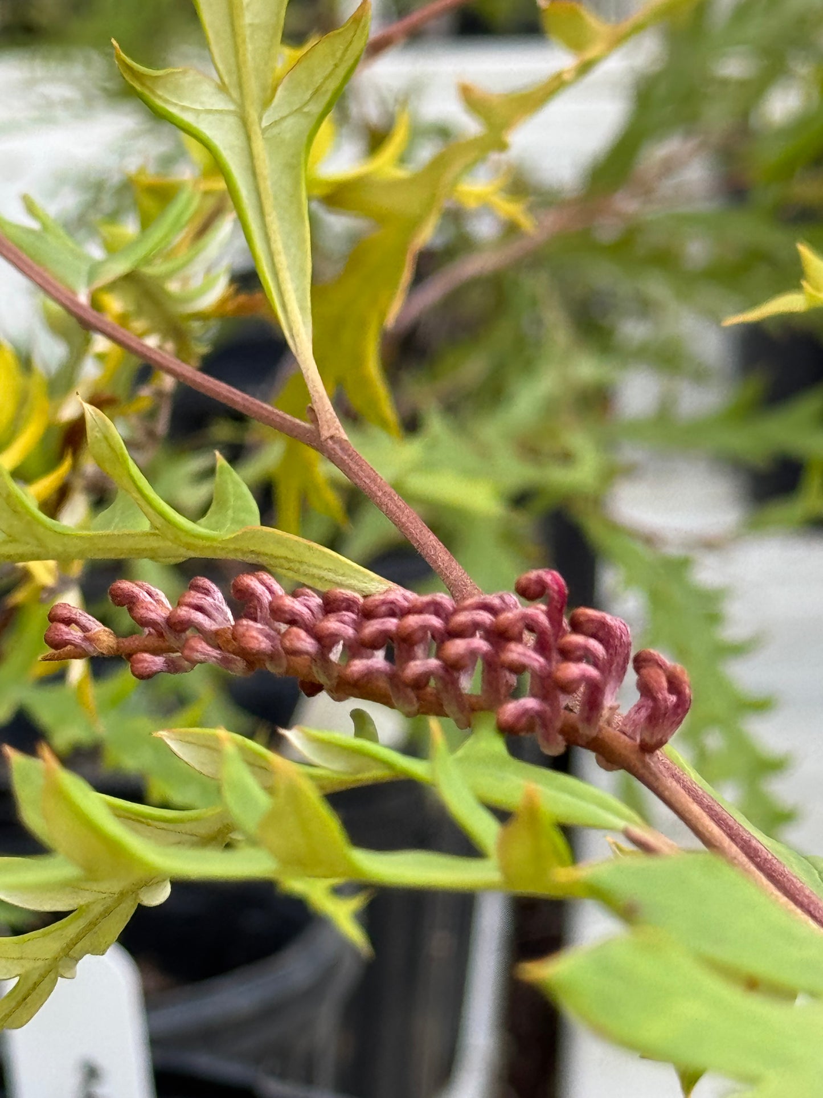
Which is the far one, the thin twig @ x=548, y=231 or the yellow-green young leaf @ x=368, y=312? The thin twig, I'd say.
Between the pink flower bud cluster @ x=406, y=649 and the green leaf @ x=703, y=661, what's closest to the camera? the pink flower bud cluster
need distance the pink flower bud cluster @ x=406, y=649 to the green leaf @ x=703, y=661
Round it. That's roughly 11 centimeters.
